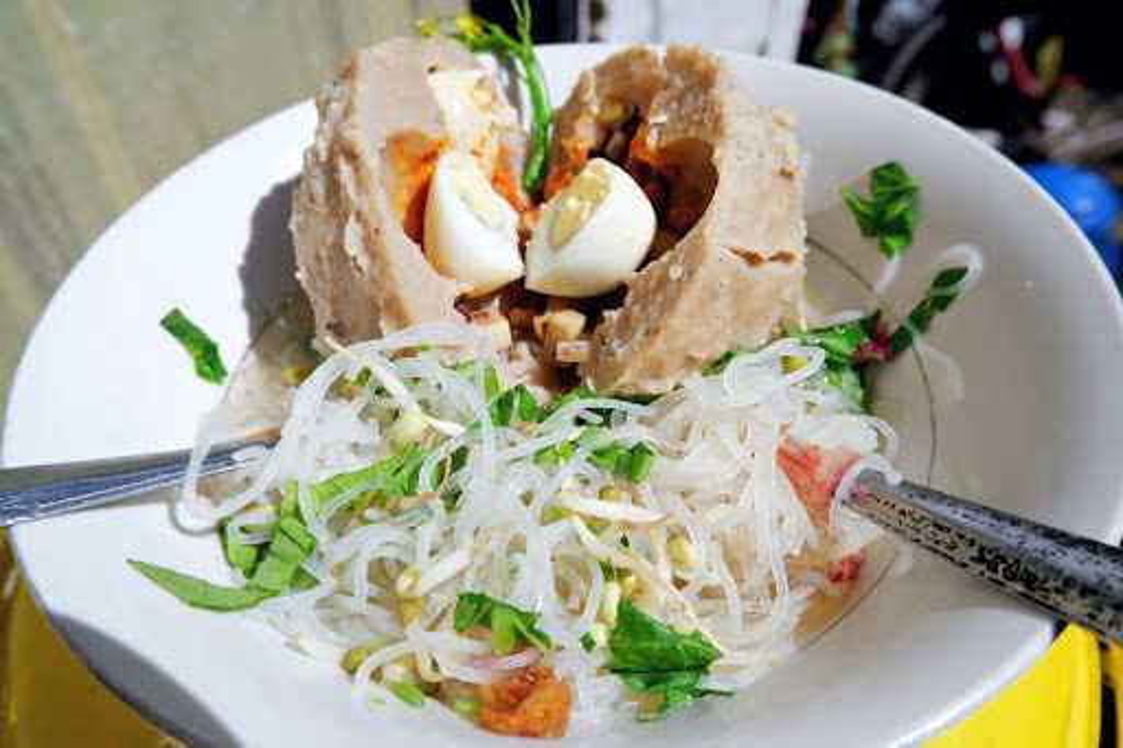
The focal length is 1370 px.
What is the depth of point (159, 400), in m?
0.28
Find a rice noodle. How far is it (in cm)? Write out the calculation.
Pixel: (542, 512)
Endpoints: (187, 512), (891, 472)
Size in the image = √((891 - 187)² + (512 - 472)²) = 705 px
Physical size ≈ 13.5 cm
Distance = focal length × physical size / size in the image = 1370 × 13.5 / 705 = 26.2 cm
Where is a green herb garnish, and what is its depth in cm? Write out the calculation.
Pixel: (200, 588)
Endpoints: (130, 564), (273, 595)
Size in the image = √((273 - 130)² + (595 - 564)²) = 146 px
Physical size ≈ 2.6 cm
Distance = focal length × physical size / size in the image = 1370 × 2.6 / 146 = 24.4 cm
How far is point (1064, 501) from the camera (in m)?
0.24
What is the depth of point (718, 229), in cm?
26.6
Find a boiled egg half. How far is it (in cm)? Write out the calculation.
Pixel: (470, 227)
Endpoints: (446, 152), (492, 290)
Size in the image = √((492 - 446)² + (290 - 152)²) = 145 px
Physical size ≈ 3.1 cm
Distance = focal length × physical size / size in the image = 1370 × 3.1 / 145 = 29.3 cm
